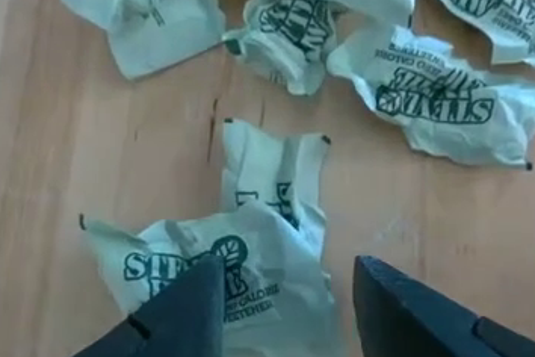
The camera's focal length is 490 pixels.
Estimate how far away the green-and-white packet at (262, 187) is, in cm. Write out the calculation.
Physical size ≈ 2.4 cm
Edge pixels: (220, 186), (320, 190)
Size in pixels = √((320 - 220)² + (190 - 186)²) = 100 px
Depth = focal length · physical size / size in pixels = 490 · 2.4 / 100 = 11.8 cm
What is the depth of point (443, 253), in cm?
11.3
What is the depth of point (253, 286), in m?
0.109
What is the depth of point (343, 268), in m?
0.114
